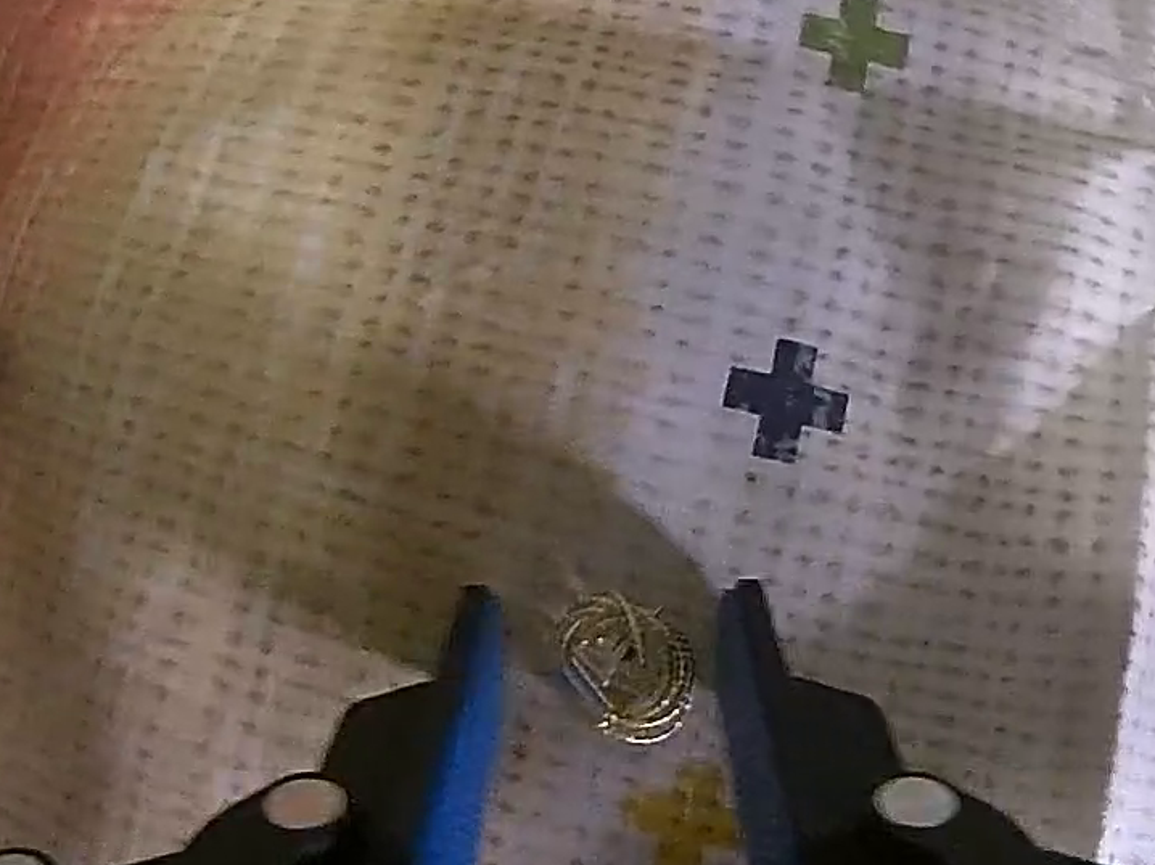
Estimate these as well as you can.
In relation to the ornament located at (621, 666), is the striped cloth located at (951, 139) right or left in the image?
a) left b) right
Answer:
b) right
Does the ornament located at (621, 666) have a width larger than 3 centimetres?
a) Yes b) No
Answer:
b) No
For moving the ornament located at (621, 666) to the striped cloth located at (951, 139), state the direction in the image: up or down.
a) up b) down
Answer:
a) up
